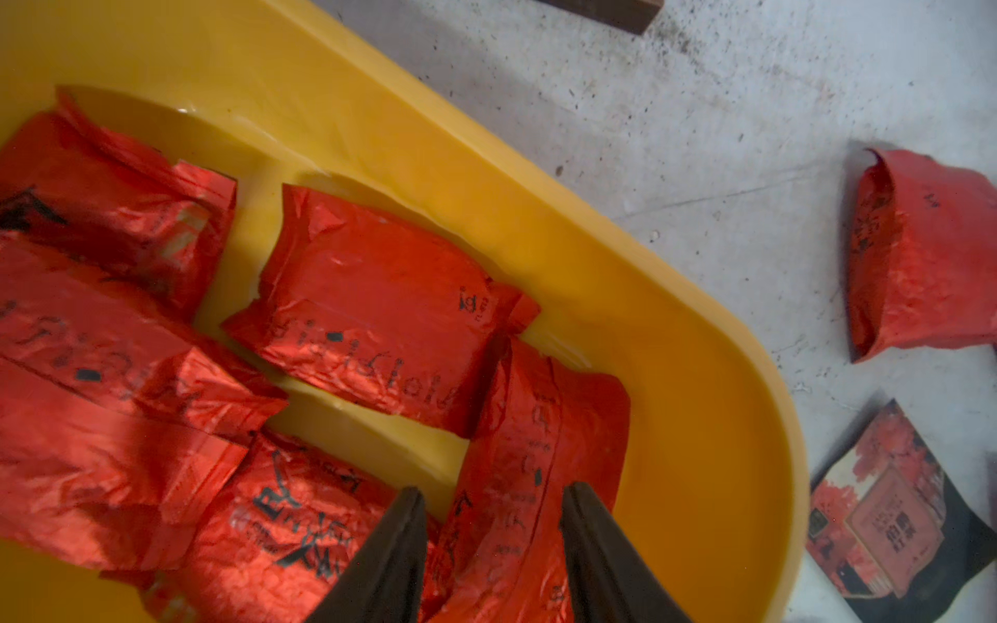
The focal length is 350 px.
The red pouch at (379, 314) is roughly 3.0 in across.
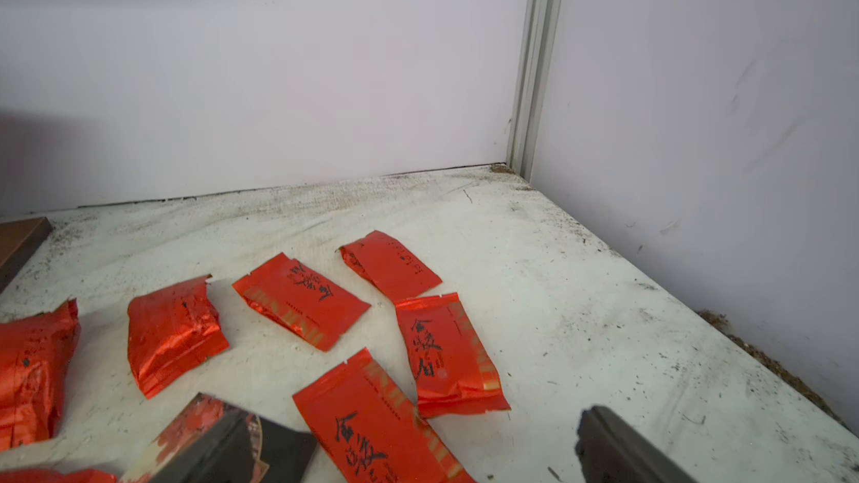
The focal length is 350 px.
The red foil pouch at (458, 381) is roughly 2.0 in across.
